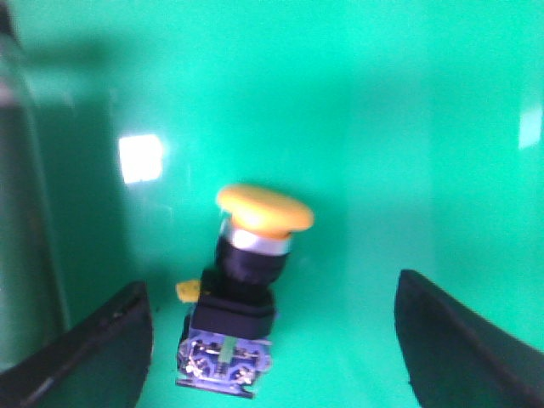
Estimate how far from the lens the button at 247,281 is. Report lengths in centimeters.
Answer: It's roughly 15.4 centimeters from the lens.
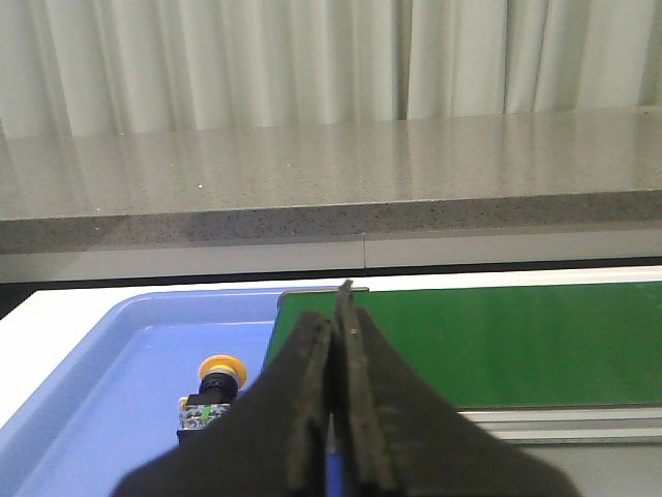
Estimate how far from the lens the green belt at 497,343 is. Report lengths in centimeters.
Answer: It's roughly 36.2 centimeters from the lens.
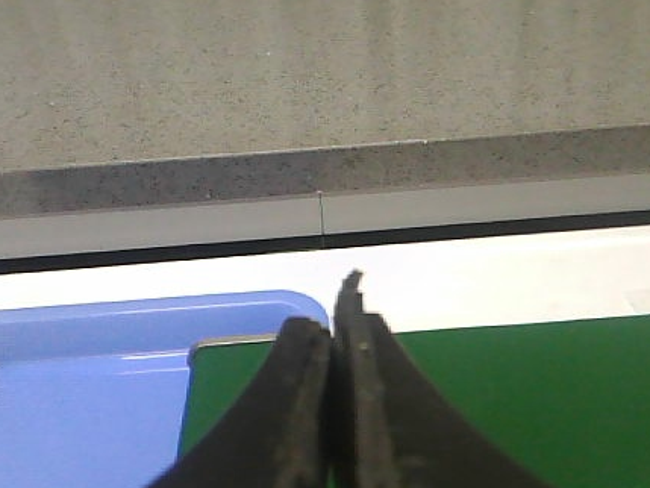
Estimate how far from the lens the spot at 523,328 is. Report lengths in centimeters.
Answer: It's roughly 42.5 centimeters from the lens.
